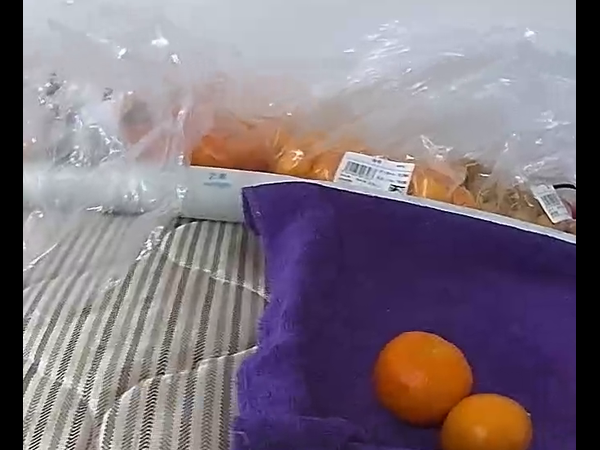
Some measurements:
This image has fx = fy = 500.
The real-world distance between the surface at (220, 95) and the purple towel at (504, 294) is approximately 30.0 centimetres.
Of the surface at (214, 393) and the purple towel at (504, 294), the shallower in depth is the surface at (214, 393).
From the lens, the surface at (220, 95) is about 44.5 centimetres away.
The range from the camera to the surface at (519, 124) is 42.5 centimetres.
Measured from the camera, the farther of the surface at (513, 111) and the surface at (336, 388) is the surface at (513, 111).
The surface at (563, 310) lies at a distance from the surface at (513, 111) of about 21.5 centimetres.
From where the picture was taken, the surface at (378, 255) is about 29.7 centimetres away.
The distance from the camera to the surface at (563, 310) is 28.9 centimetres.
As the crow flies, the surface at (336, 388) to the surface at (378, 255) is 12.4 centimetres.
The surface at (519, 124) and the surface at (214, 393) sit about 36.4 centimetres from each other.
